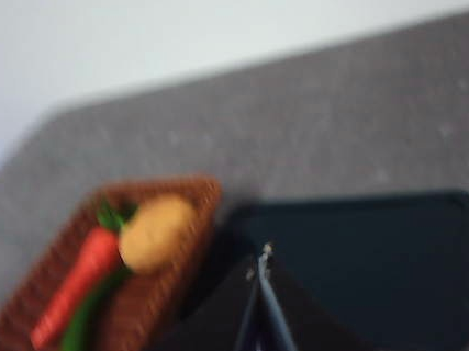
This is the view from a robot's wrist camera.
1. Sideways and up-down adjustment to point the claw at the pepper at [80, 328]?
16.8 cm to the left; 23.4 cm down
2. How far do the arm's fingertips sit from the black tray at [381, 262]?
Around 33.6 cm
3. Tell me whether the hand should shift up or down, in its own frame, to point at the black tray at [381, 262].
Down
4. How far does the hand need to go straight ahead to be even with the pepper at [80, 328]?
Around 27.9 cm
